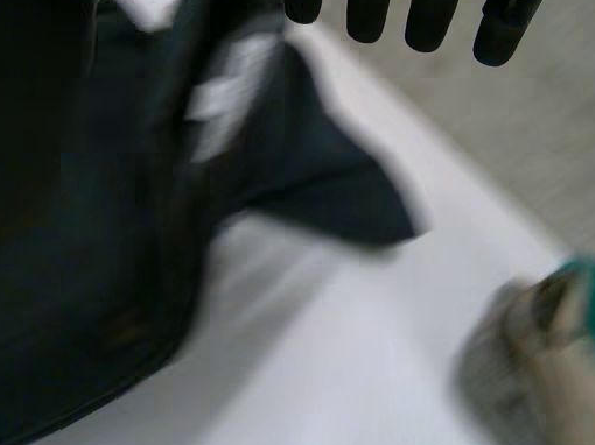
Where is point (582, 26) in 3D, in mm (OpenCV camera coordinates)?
(340, -235, 547)

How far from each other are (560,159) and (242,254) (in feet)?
1.610

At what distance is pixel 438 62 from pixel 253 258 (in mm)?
453

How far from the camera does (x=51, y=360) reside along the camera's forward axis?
0.721 ft

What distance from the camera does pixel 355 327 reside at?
352 millimetres

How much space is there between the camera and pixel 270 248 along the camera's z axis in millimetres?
351

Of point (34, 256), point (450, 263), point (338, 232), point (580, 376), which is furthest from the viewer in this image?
point (450, 263)

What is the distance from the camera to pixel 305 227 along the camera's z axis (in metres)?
0.388

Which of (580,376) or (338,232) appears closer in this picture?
(580,376)

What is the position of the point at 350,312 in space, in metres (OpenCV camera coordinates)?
(0.041, 0.069, 0.359)

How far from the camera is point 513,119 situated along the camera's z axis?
621mm

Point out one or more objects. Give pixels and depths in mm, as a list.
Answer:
- garment [51,312]: 230 mm

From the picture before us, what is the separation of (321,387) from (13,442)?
173mm

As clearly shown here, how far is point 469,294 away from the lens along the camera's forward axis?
482 mm

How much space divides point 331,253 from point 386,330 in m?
0.075

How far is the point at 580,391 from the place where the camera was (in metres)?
0.290

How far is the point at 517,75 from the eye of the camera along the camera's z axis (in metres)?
0.598

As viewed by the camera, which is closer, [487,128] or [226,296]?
[226,296]
